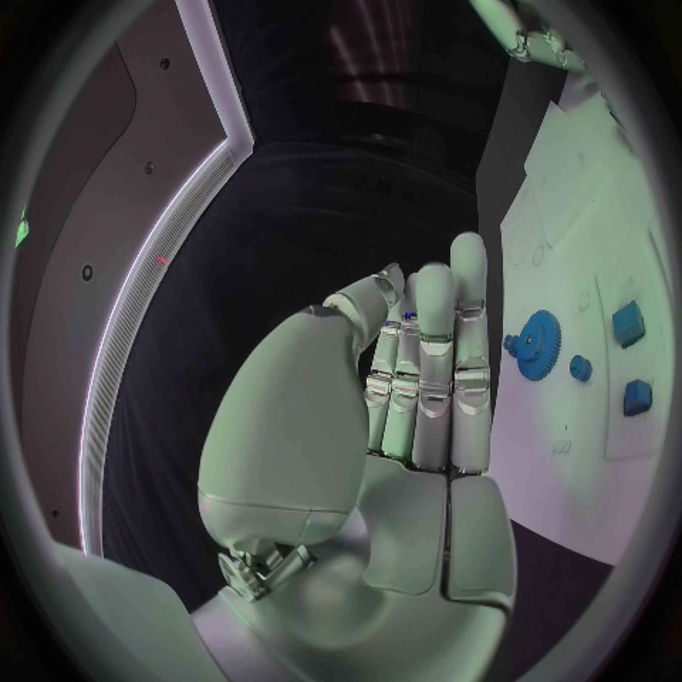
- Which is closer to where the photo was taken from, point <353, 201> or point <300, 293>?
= point <300, 293>
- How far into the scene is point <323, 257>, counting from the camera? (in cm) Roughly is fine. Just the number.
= 74
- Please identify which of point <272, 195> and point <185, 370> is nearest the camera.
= point <185, 370>
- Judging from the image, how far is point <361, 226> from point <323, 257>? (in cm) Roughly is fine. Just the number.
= 20
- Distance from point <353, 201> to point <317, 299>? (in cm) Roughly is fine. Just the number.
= 44
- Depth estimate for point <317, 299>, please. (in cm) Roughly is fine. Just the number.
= 69
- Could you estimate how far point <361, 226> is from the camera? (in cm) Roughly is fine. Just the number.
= 76
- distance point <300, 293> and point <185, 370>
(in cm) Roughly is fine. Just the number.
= 59
